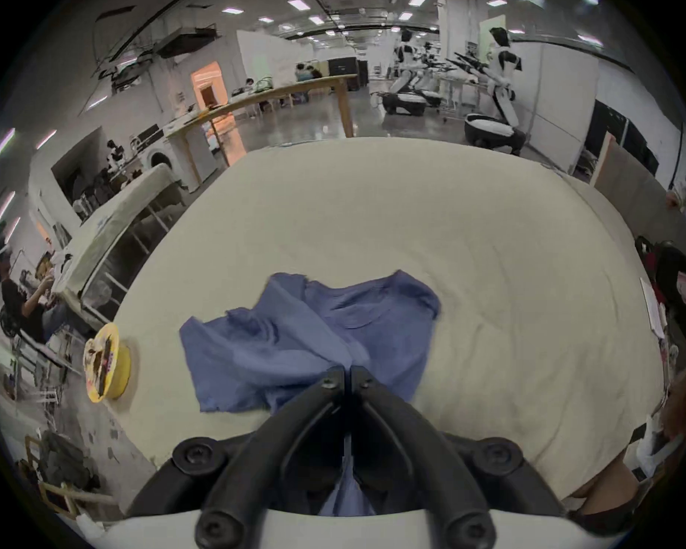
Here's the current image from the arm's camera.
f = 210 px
<question>So how far away from us is the surface at (422, 118) in this picture (m)? Answer in a sentence.</question>
<answer>Its depth is about 2.62 m.</answer>
<question>So how far away from us is the surface at (354, 313) in this picture (m)? Answer in a sentence.</question>
<answer>Its depth is about 0.29 m.</answer>
<question>So how far away from us is the surface at (445, 422) in this picture (m)? Answer in a sentence.</question>
<answer>Its depth is about 0.20 m.</answer>
<question>So how far away from us is the surface at (445, 114) in this picture (m)? Answer in a sentence.</question>
<answer>Its depth is about 2.80 m.</answer>
